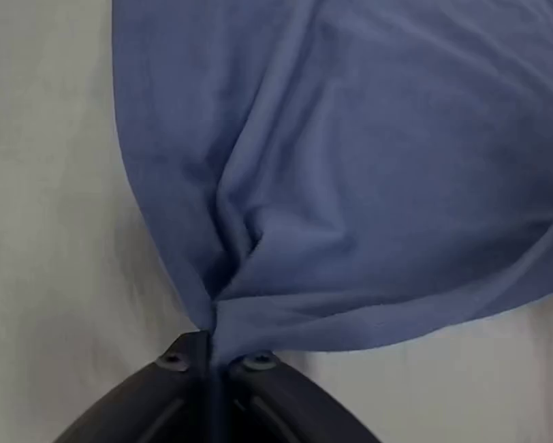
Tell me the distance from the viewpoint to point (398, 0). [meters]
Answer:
Around 0.240 m
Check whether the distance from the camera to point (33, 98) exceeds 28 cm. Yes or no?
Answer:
No
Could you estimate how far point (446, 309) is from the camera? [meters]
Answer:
Around 0.151 m
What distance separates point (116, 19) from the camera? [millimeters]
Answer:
Around 206 mm
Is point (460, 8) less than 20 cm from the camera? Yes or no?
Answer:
No
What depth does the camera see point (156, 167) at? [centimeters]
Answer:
Around 16.1 cm
